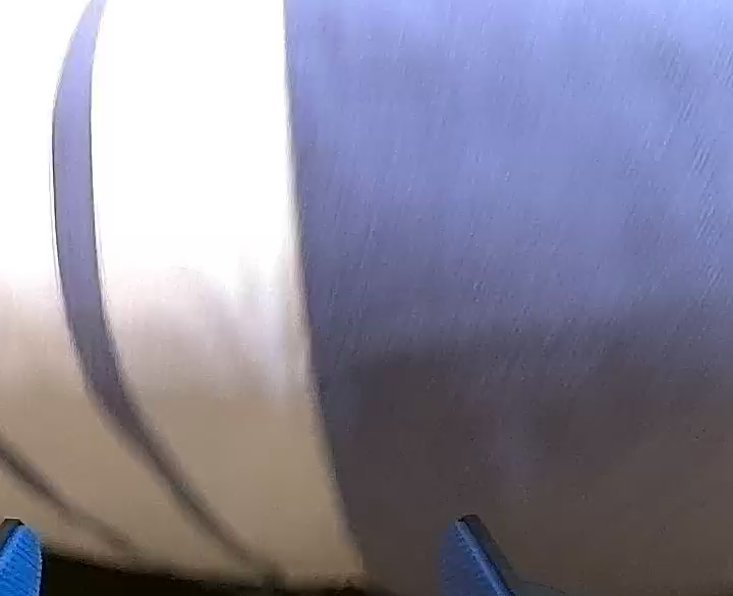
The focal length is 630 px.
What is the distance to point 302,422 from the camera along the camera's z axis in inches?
5.35

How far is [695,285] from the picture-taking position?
0.12m

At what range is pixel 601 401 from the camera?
4.95 inches

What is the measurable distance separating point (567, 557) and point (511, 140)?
0.11m

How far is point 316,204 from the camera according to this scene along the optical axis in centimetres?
12.1

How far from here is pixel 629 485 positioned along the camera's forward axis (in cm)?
13.5

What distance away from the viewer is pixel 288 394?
131mm

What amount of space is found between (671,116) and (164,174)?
10.8 cm

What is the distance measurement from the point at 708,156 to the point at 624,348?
0.04 meters

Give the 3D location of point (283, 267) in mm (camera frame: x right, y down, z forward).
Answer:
(-16, -6, 122)

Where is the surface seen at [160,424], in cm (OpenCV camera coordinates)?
(-4.8, 3.0, 14.0)

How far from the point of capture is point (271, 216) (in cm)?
12.1

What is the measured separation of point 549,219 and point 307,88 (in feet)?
0.18

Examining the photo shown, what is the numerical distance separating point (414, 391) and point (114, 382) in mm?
67

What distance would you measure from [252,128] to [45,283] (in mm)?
57

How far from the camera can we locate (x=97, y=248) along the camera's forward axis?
0.12 metres

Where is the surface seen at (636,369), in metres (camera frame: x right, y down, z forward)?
(0.057, 0.013, 0.123)

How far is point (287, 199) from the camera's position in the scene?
12.1cm
